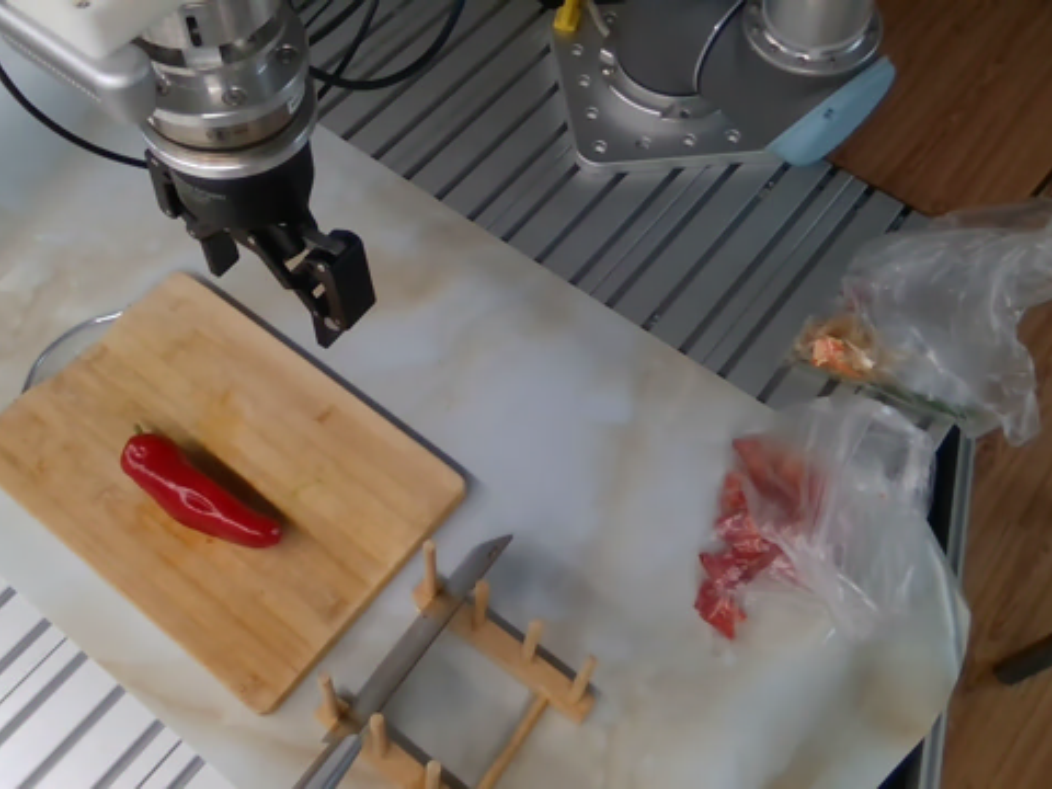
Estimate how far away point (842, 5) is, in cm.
77.3
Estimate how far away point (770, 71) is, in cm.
84.7
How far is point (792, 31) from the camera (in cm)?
81.1
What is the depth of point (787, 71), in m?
0.835
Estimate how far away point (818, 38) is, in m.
0.804
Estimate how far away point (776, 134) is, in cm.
89.0
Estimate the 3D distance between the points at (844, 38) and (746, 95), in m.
0.105
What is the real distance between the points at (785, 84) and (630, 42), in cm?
18.8
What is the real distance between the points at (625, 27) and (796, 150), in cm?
21.9
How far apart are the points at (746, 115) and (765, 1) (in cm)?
10.9
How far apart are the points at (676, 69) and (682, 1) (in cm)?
6.6
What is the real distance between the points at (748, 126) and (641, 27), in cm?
14.1
